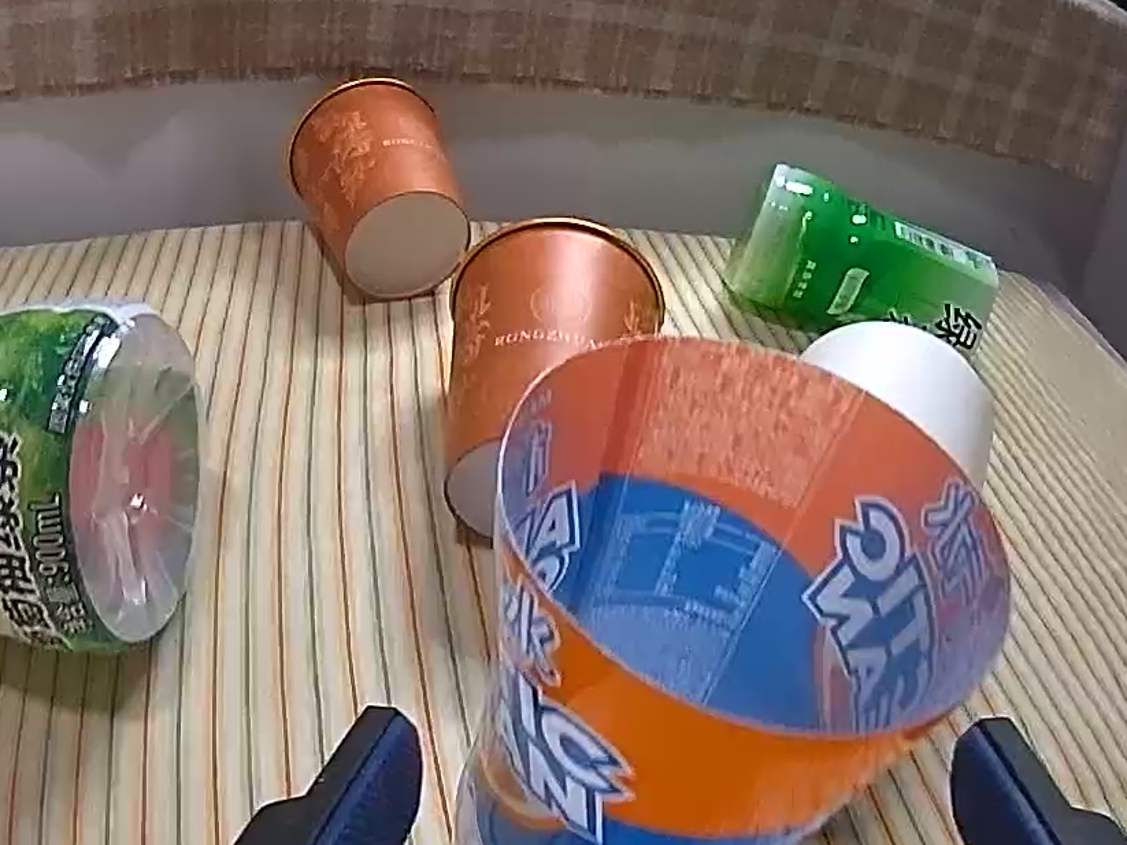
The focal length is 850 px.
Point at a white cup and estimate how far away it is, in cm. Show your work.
Position in the image: (898, 364)
Edges: (841, 326), (990, 436)
Span in pixels = √((990 − 841)² + (436 − 326)²) = 185 px
Physical span ≈ 5.8 cm
Depth = focal length × physical span / span in pixels = 850 × 5.8 / 185 = 26.6 cm
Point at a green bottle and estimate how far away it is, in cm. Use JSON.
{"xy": [823, 259], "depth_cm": 35.1}
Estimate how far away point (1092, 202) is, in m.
0.565
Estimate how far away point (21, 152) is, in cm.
29.0
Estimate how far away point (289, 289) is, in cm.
30.9
